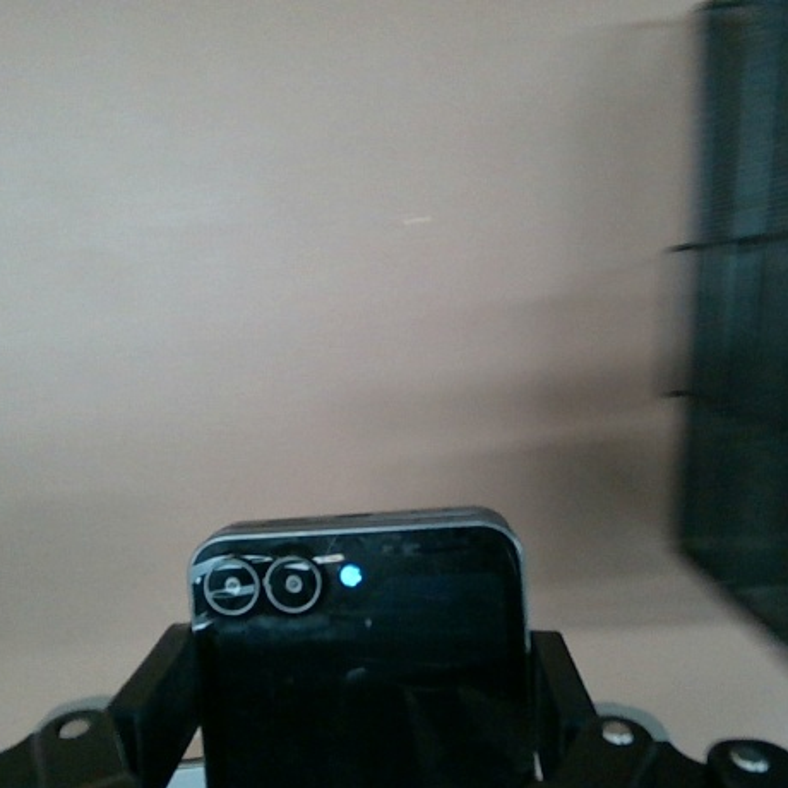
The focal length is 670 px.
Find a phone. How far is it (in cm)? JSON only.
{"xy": [364, 638], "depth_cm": 13.9}
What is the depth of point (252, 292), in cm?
38.8
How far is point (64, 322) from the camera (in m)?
0.386
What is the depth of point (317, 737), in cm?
14.1
